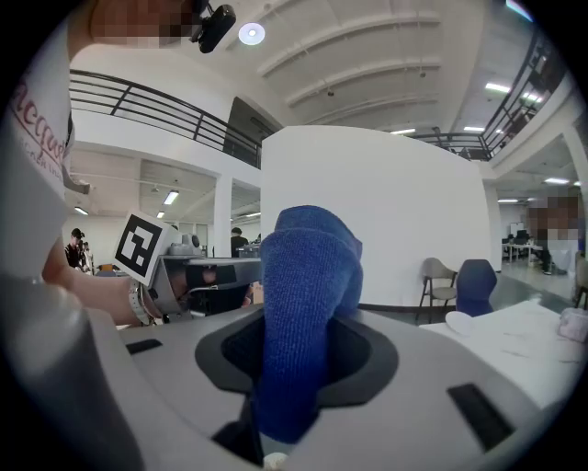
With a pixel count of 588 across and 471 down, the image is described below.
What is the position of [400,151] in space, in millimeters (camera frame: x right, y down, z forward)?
(1498, -1219, 1543)

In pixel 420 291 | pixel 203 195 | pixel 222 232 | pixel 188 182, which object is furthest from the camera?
pixel 203 195

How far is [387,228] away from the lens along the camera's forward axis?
5.562 ft

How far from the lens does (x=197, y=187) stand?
2.96 m

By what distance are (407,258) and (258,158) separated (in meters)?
3.70

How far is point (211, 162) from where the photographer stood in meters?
2.01

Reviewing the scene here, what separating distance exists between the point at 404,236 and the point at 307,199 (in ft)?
5.28

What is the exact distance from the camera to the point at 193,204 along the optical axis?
3.86m

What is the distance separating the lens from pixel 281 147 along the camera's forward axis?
2658 mm

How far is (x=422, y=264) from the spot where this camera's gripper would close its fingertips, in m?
2.17

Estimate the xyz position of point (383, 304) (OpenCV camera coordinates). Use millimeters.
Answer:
(1276, 1008, 1716)

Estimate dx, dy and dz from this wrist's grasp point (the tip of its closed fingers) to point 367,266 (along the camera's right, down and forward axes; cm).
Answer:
(102.1, 39.2, 173.9)

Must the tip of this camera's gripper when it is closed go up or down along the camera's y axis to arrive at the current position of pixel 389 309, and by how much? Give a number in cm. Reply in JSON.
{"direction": "down", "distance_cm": 102.0}

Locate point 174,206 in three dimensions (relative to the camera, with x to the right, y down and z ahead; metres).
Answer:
(-4.176, -0.986, 3.752)

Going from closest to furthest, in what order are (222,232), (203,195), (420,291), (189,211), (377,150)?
(420,291), (377,150), (222,232), (203,195), (189,211)

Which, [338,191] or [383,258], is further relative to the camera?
[338,191]

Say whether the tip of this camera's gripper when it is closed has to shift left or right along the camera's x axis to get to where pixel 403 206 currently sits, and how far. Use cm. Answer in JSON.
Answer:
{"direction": "right", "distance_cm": 144.7}

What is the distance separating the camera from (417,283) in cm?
147.1

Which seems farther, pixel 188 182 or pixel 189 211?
pixel 189 211

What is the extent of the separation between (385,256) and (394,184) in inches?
39.65

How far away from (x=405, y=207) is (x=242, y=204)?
496.6 cm

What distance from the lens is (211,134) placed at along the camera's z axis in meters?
2.14

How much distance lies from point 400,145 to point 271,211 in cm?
252.2

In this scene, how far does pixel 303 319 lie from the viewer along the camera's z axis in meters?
0.10

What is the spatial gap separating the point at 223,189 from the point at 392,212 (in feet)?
8.91

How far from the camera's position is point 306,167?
2353 millimetres

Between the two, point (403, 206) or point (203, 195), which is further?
point (203, 195)
